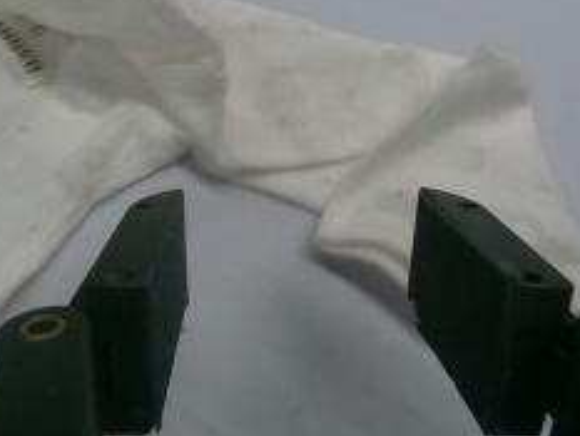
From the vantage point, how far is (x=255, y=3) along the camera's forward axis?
0.619ft

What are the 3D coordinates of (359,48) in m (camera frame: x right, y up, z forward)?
(0.021, 0.053, 0.169)

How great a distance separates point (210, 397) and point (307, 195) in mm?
59

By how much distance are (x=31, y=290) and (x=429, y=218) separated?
0.321ft

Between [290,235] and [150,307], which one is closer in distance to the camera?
[150,307]

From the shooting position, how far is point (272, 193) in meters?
0.15

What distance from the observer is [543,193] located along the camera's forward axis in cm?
13.7

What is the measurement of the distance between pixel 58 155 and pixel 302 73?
7.6cm

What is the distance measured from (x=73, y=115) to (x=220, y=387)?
9.0 centimetres

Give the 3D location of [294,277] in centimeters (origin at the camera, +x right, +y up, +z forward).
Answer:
(0.1, -1.5, 14.0)

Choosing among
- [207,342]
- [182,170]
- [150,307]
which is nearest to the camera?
[150,307]

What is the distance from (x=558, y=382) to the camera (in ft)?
0.23

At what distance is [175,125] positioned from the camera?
5.85 inches

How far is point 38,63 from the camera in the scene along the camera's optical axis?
0.16m

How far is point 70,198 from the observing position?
0.469 ft

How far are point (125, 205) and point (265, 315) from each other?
0.157 feet

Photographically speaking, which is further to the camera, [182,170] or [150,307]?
[182,170]

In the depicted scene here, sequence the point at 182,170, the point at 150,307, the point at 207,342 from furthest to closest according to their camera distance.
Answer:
the point at 182,170 > the point at 207,342 > the point at 150,307

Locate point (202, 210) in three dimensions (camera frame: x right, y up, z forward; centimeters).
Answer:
(-2.4, 0.2, 14.6)

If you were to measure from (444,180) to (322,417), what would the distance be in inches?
2.55

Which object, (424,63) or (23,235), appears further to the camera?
(424,63)

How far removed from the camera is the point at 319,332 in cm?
13.4

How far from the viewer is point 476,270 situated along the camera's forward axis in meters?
0.08
